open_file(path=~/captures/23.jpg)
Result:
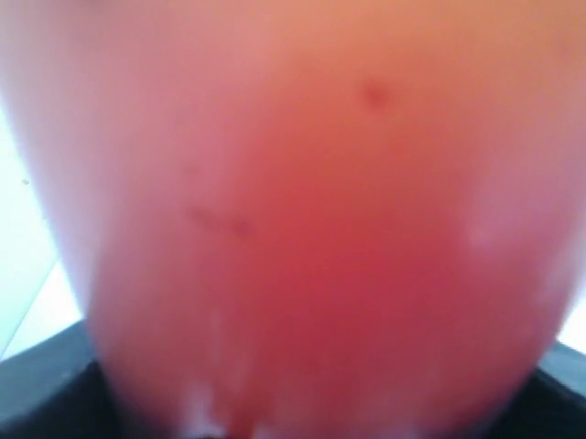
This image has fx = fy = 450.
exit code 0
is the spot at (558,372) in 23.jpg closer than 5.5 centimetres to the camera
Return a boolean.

False

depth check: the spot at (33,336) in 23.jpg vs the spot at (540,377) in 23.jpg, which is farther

The spot at (33,336) in 23.jpg

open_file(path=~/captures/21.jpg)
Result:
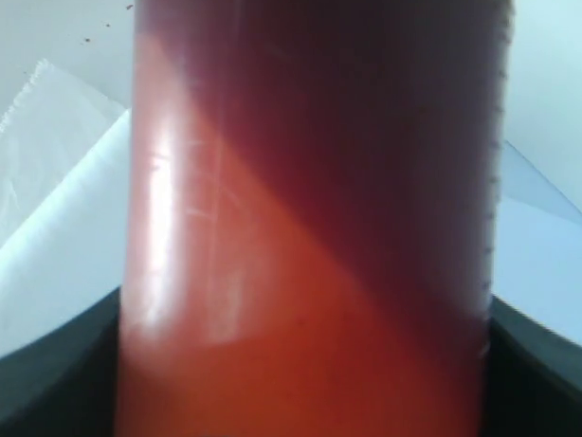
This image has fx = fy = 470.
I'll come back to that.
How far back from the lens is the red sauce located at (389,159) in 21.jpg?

Roughly 7.6 centimetres

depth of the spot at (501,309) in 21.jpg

Roughly 10.0 centimetres

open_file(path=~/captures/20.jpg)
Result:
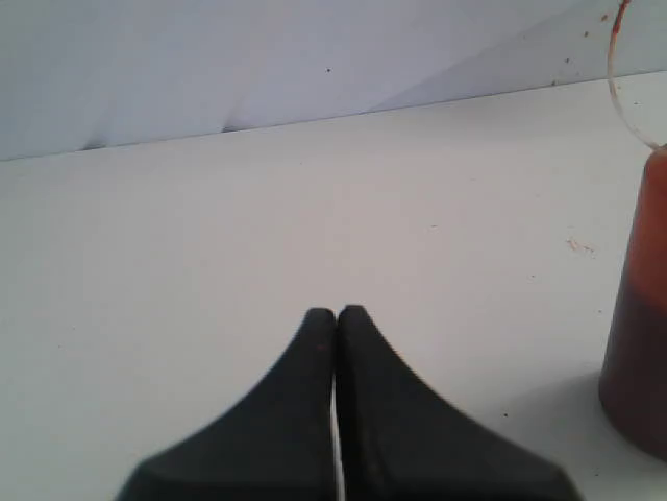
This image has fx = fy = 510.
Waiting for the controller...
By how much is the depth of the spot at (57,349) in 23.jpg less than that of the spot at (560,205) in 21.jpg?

35.9 centimetres

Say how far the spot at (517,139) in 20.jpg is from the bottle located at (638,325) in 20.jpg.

Roughly 34.0 centimetres

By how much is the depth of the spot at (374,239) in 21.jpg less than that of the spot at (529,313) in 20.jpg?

26.5 centimetres

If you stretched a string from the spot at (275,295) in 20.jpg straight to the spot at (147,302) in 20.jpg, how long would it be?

Roughly 10.7 centimetres

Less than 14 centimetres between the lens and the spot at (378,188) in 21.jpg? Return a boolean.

True

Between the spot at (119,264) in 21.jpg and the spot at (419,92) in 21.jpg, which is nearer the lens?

The spot at (419,92) in 21.jpg

